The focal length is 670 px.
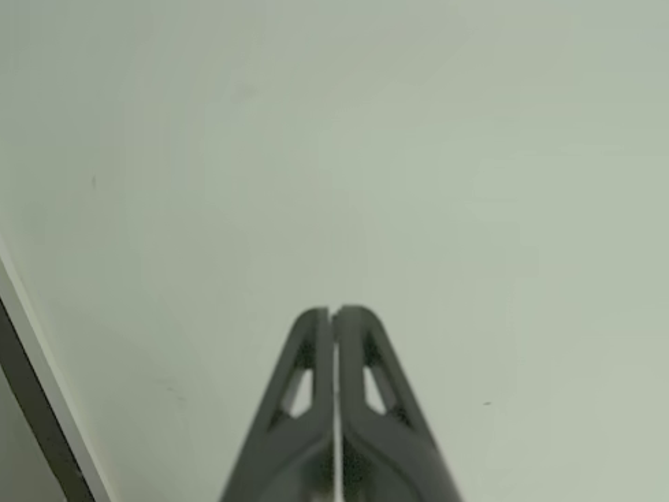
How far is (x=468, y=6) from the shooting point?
1.953ft

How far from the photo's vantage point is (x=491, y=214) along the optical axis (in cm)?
69.0

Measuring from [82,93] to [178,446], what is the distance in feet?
1.560

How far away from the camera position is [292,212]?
70.0 centimetres

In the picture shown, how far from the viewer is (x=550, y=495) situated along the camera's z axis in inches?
34.78

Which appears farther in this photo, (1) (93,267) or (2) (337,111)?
(1) (93,267)

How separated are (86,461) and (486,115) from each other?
2.261 feet

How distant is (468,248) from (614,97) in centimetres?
20.1

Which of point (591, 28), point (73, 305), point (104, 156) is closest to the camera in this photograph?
point (591, 28)

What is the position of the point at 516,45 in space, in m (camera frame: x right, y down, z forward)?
(0.163, -0.184, 0.610)

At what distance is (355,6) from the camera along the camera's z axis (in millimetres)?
599

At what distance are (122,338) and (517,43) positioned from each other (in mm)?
543

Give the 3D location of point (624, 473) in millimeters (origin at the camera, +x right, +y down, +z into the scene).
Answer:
(374, 289, 857)

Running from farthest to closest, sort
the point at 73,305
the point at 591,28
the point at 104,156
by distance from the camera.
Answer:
the point at 73,305
the point at 104,156
the point at 591,28

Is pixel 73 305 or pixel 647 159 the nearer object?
pixel 647 159

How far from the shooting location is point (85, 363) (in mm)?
817

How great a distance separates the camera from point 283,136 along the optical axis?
25.99 inches

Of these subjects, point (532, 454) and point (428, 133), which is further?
point (532, 454)

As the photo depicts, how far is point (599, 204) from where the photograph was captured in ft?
2.233

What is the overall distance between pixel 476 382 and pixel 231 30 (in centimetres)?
48.0

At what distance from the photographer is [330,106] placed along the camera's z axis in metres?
0.643

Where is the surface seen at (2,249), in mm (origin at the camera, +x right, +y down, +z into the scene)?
(-372, -2, 738)

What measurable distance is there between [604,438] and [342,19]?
0.594 meters
